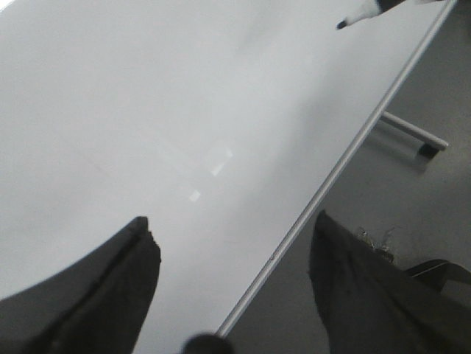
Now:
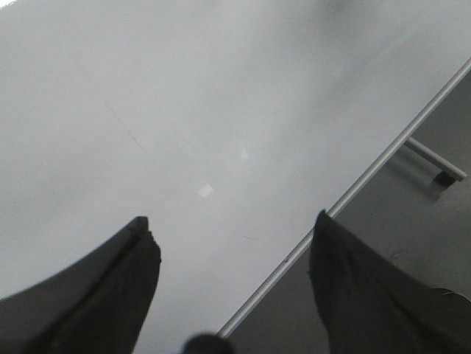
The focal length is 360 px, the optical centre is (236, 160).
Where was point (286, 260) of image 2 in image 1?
[275, 255]
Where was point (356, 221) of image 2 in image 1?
[347, 203]
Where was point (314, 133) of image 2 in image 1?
[285, 126]
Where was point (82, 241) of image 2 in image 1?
hidden
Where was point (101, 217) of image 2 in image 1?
[77, 241]
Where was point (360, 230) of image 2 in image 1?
[352, 211]
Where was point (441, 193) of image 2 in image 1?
[426, 165]
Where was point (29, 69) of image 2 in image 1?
out of view
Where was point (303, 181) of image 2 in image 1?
[281, 175]
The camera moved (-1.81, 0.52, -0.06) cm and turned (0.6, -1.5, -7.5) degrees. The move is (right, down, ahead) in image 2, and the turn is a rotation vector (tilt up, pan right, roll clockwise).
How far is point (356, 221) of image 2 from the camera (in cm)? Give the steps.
Same point in image 1: (347, 203)
Lens distortion: small
Corrected for the turn = (347, 203) rotated by (-0.6, 1.5, 7.5) degrees = (351, 222)
Disparity in x = 351 − 356 = -5 px, too small to triangulate
Depth by eye ≈ 118.3 cm
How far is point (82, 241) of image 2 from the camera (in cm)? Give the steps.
Same point in image 1: hidden, so can't triangulate
Depth by eye ≈ 30.0 cm
